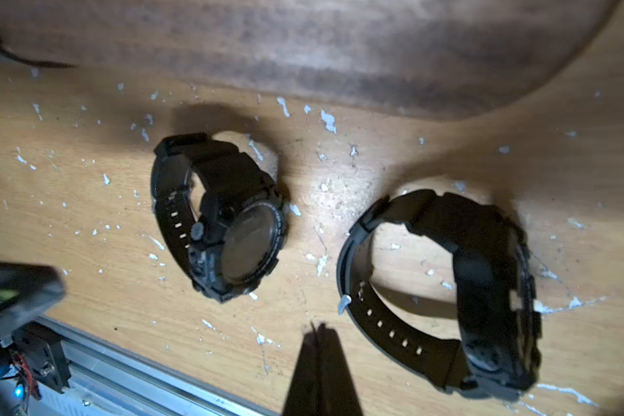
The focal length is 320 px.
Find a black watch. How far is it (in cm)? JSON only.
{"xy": [486, 365], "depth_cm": 9.4}
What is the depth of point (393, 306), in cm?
16.1
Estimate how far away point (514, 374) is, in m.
0.09
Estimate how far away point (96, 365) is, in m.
0.31
